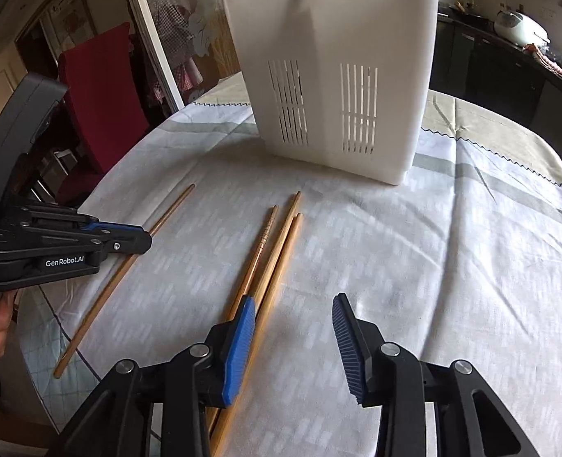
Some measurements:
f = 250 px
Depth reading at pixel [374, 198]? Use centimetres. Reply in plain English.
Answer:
18.2 centimetres, roughly.
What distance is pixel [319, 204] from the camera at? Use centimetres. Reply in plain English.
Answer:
Estimated at 18.8 centimetres.
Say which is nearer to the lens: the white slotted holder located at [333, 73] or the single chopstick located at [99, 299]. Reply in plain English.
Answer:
The white slotted holder is closer.
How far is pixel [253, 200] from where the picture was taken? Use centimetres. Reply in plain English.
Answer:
Around 20.2 centimetres.
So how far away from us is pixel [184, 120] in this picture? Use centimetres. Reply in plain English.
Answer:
The depth is 33.0 centimetres.
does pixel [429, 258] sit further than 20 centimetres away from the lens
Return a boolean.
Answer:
False
